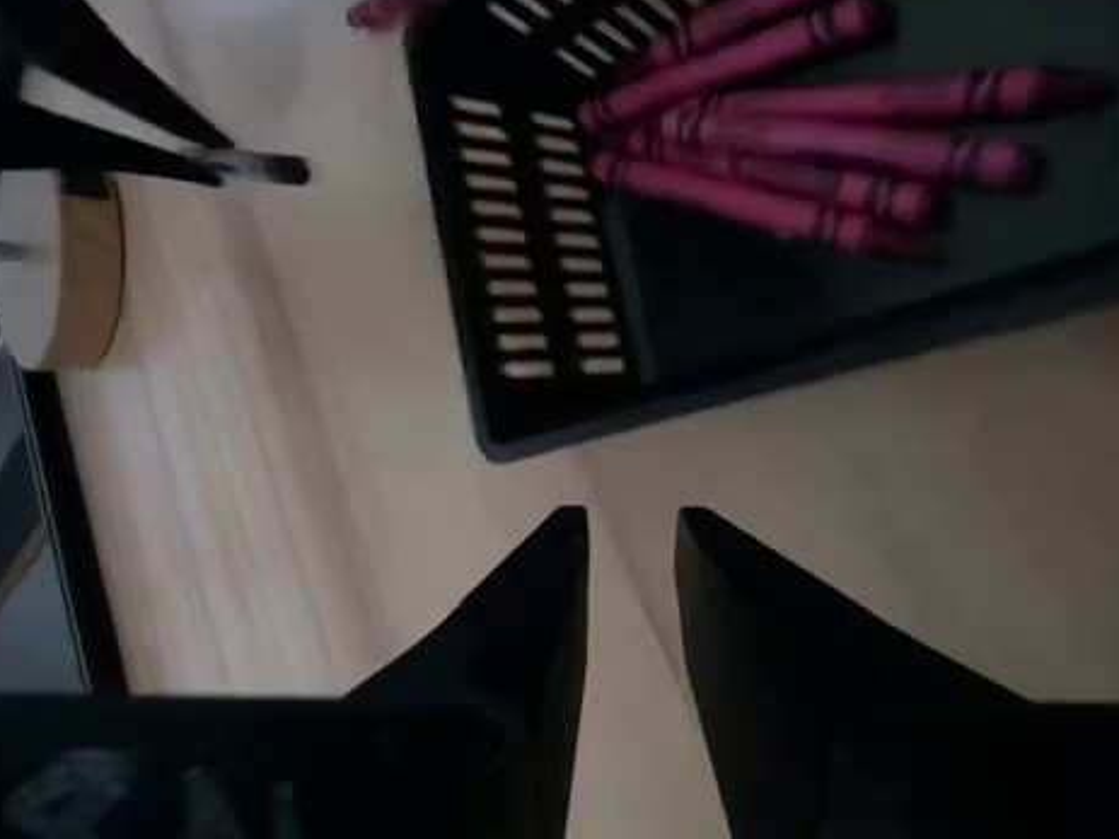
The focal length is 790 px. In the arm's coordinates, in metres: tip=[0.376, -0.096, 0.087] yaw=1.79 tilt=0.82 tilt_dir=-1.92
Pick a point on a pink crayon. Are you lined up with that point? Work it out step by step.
Pink crayon: at (1011, 93)
Where the gripper would land if lowered vertically: (878, 511)
Gap right in the image ≈ 0.033 m
Gap up in the image ≈ 0.082 m
Image right, in the arm's axes = (cos(yaw), sin(yaw)) = (cos(1.79), sin(1.79)) = (-0.217, 0.976)
Image up, in the arm's axes = (-sin(yaw), cos(yaw)) = (-0.976, -0.217)
Move = gap right · image right + gap up · image up = 0.033 · (-0.217, 0.976) + 0.082 · (-0.976, -0.217) = (-0.087, 0.014) m
Goal = tip + move = (0.376, -0.096) + (-0.087, 0.014) = (0.289, -0.082) m
Length of the move = √((-0.087)² + 0.014²) = 0.088 m
Lined up (within 0.02 m)? 0.088 ≥ 0.02, so no
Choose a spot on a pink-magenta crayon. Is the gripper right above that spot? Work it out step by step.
Pink-magenta crayon: at (830, 30)
Where the gripper would land if lowered vertically: (878, 511)
Gap right in the image ≈ -0.002 m
Gap up in the image ≈ 0.106 m
Image right, in the arm's axes = (cos(yaw), sin(yaw)) = (cos(1.79), sin(1.79)) = (-0.217, 0.976)
Image up, in the arm's axes = (-sin(yaw), cos(yaw)) = (-0.976, -0.217)
Move = gap right · image right + gap up · image up = -0.002 · (-0.217, 0.976) + 0.106 · (-0.976, -0.217) = (-0.103, -0.025) m
Goal = tip + move = (0.376, -0.096) + (-0.103, -0.025) = (0.273, -0.121) m
Length of the move = √((-0.103)² + (-0.025)²) = 0.106 m
Lined up (within 0.02 m)? 0.106 ≥ 0.02, so no
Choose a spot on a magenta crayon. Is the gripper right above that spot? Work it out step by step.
Magenta crayon: at (909, 201)
Where the gripper would land if lowered vertically: (878, 511)
Gap right in the image ≈ 0.013 m
Gap up in the image ≈ 0.066 m
Image right, in the arm's axes = (cos(yaw), sin(yaw)) = (cos(1.79), sin(1.79)) = (-0.217, 0.976)
Image up, in the arm's axes = (-sin(yaw), cos(yaw)) = (-0.976, -0.217)
Move = gap right · image right + gap up · image up = 0.013 · (-0.217, 0.976) + 0.066 · (-0.976, -0.217) = (-0.067, -0.002) m
Goal = tip + move = (0.376, -0.096) + (-0.067, -0.002) = (0.309, -0.098) m
Length of the move = √((-0.067)² + (-0.002)²) = 0.067 m
Lined up (within 0.02 m)? 0.067 ≥ 0.02, so no
